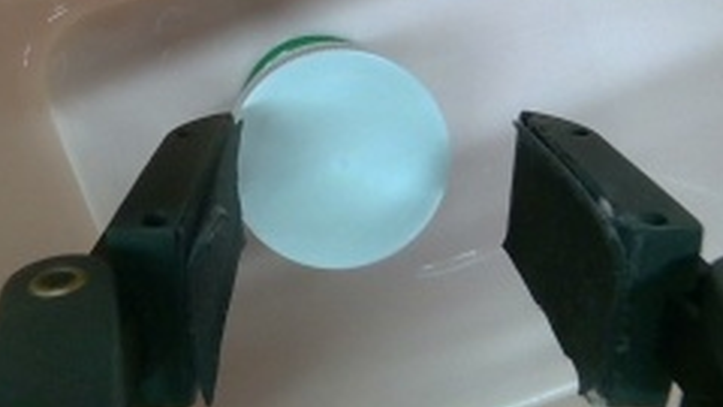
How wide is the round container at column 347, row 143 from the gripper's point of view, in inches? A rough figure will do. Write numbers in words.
one inch
